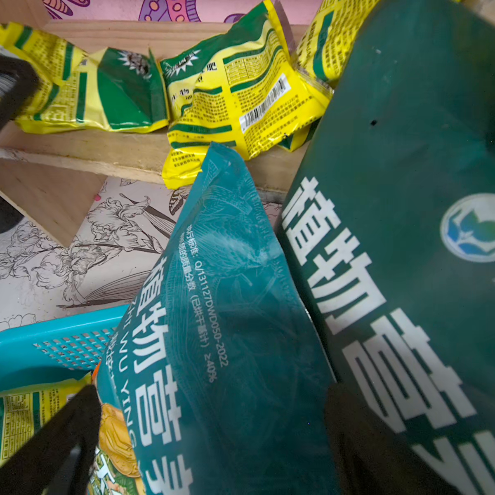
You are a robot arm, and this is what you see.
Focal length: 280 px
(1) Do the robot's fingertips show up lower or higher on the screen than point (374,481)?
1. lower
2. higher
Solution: 2.
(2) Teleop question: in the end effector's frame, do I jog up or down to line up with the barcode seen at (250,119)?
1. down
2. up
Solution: 2.
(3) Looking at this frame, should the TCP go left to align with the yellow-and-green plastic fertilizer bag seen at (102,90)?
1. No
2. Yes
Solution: 2.
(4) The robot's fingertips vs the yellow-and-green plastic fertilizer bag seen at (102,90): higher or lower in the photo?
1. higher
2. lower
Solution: 2.
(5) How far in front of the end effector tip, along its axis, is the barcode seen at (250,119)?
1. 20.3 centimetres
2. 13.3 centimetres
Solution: 2.
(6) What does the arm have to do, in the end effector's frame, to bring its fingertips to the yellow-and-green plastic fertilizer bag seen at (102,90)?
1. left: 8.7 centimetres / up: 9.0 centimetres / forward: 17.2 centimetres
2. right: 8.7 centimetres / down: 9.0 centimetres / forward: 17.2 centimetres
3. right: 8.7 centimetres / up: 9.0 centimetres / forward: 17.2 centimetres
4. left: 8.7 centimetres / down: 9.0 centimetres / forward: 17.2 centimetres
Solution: 1.
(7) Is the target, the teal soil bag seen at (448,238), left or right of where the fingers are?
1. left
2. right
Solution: 2.
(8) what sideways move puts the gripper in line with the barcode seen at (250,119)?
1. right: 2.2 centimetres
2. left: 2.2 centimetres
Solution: 1.
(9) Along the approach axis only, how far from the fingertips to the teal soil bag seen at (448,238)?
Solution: 1.9 centimetres
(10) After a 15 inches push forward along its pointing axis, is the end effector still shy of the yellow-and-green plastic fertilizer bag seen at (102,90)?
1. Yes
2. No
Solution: 2.
